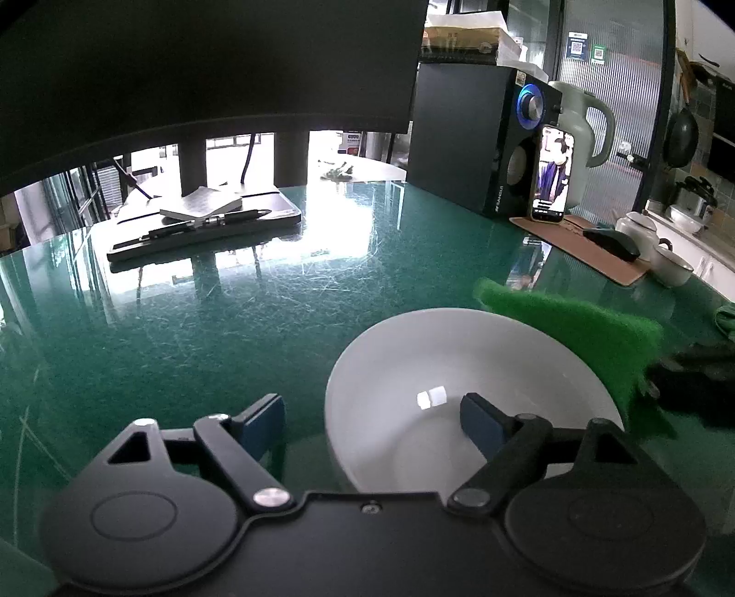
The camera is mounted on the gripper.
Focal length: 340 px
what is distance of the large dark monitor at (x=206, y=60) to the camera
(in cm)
Maybe 23.1 centimeters.
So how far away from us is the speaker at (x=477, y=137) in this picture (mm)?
I'd estimate 417 millimeters.
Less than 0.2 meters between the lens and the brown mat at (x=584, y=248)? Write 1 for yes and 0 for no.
0
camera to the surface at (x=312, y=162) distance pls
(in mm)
782 millimeters or so.
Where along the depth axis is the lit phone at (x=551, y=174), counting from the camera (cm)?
Somewhere near 43.0 centimeters.
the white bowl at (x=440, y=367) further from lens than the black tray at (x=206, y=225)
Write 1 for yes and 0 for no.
0
